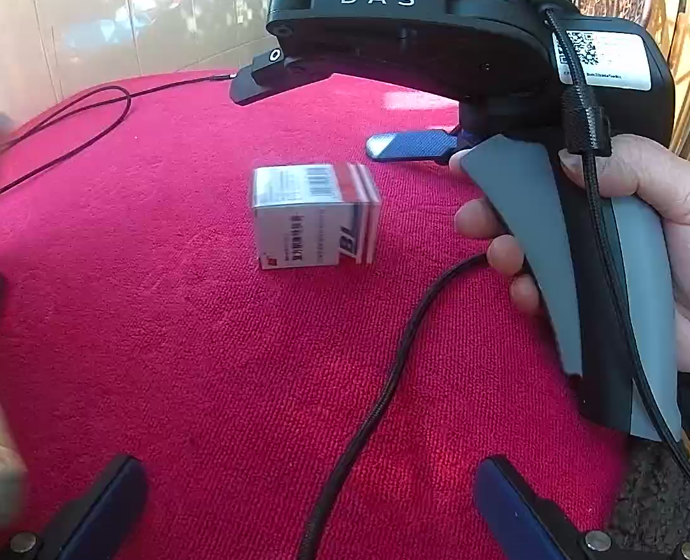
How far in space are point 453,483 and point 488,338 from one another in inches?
2.26

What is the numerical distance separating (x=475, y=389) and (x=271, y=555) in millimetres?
81

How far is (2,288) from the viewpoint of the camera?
141mm

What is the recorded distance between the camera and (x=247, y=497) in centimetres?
9.0

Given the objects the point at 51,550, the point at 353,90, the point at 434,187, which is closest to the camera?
the point at 51,550

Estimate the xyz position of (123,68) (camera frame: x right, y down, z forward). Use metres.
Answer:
(-0.395, -0.420, 0.575)

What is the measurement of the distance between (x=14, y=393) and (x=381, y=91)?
362 mm

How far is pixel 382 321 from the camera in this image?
0.138 metres

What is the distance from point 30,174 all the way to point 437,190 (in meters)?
0.306

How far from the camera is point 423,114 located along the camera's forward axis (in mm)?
301

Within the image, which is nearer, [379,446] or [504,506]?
[504,506]

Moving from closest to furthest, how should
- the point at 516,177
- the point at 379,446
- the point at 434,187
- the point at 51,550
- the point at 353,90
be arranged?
the point at 51,550, the point at 379,446, the point at 516,177, the point at 434,187, the point at 353,90

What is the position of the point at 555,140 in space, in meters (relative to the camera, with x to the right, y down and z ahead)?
(0.072, -0.050, 0.115)

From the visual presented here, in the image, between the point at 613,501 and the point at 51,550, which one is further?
the point at 613,501

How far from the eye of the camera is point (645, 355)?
3.83 inches

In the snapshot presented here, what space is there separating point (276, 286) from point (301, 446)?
0.065m

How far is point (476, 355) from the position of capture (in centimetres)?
13.1

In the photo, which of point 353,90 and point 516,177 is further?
point 353,90

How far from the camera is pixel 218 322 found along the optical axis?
133 millimetres

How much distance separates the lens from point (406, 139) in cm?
21.8

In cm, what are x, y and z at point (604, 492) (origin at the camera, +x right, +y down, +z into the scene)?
(8.9, 6.5, 9.5)

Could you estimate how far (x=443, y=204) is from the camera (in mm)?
196

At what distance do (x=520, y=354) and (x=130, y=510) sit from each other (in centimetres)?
13.7
